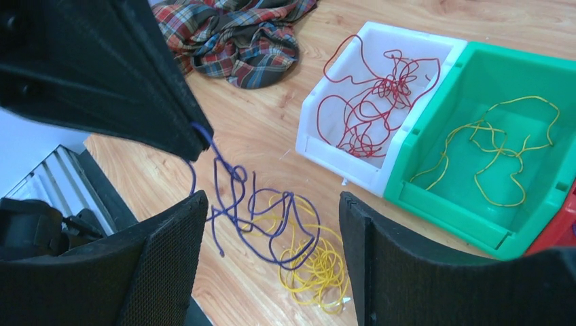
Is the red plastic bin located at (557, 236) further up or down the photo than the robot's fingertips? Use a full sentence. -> The red plastic bin located at (557, 236) is further down in the photo.
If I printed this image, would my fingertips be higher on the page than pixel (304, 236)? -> Yes.
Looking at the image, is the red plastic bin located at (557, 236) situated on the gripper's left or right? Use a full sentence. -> To bring the tool in line with the red plastic bin located at (557, 236), nudge it right.
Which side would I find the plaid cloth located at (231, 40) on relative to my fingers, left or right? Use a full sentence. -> From the hand's current position, the plaid cloth located at (231, 40) is to the left.
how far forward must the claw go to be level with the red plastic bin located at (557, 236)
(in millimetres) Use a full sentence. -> In the gripper's forward direction, the gap from the tips to the red plastic bin located at (557, 236) measures 16 mm.
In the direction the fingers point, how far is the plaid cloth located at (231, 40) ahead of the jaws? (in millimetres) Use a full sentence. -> The plaid cloth located at (231, 40) lies ahead of the gripper tips, along the gripper axis, by 391 mm.
